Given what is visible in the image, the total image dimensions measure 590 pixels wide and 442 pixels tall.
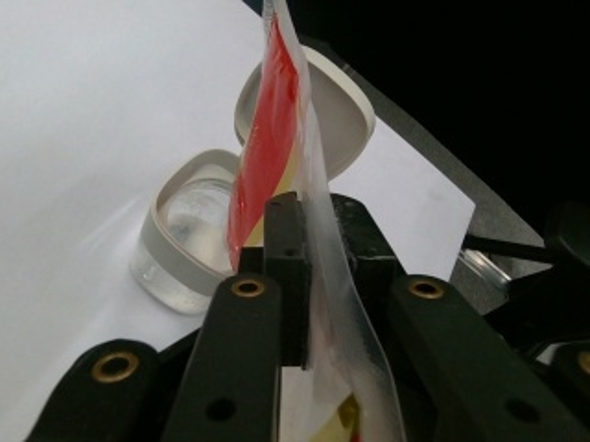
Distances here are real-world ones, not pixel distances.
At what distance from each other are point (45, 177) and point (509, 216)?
60.11 inches

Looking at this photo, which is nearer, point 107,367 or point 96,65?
point 107,367

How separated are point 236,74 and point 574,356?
15.88 inches

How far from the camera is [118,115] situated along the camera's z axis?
1.100ft

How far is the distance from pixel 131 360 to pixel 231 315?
1.7 centimetres

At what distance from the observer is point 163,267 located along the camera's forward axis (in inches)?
9.14

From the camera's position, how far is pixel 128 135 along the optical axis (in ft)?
1.09

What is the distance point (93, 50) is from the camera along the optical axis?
0.35 metres

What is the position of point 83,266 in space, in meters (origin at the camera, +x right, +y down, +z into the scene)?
(-0.150, 0.032, 0.276)

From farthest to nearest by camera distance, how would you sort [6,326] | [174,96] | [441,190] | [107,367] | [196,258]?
[441,190] → [174,96] → [6,326] → [196,258] → [107,367]

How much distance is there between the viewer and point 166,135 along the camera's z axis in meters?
0.35

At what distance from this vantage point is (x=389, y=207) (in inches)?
17.07

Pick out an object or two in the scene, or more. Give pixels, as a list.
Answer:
- red-and-clear pouch (273, 139)

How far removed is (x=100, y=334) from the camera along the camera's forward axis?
0.26 meters

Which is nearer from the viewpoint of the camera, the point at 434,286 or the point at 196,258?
the point at 434,286

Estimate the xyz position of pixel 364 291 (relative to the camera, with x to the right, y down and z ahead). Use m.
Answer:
(0.014, 0.015, 0.084)

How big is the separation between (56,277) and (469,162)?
1232 millimetres

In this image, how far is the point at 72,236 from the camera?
11.01 inches
